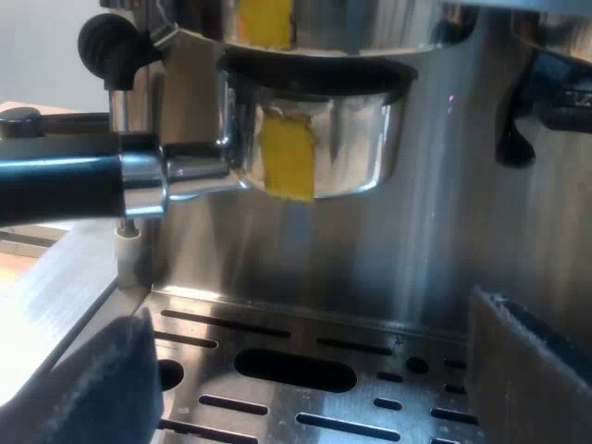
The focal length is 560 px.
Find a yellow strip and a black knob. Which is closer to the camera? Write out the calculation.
Yellow strip: at (285, 157), depth ≈ 16.4 cm
Black knob: at (109, 46), depth ≈ 23.2 cm
Depths: 16.4 < 23.2
Closer to the camera: yellow strip
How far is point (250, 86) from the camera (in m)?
0.158
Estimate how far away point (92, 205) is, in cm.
16.5
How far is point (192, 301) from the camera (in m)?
0.293
